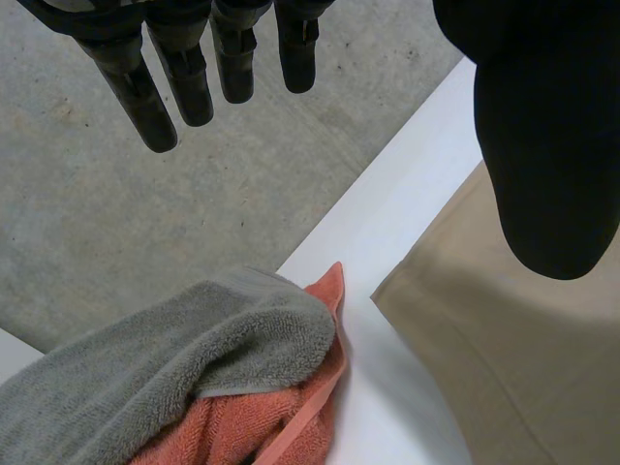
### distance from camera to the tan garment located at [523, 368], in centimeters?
approximately 20.1 centimeters

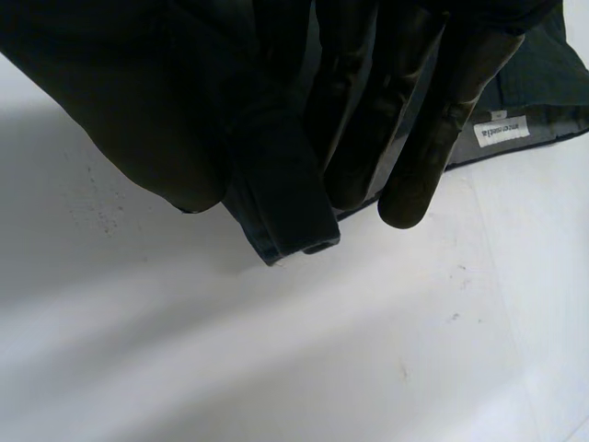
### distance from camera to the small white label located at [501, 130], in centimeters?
approximately 27.6 centimeters

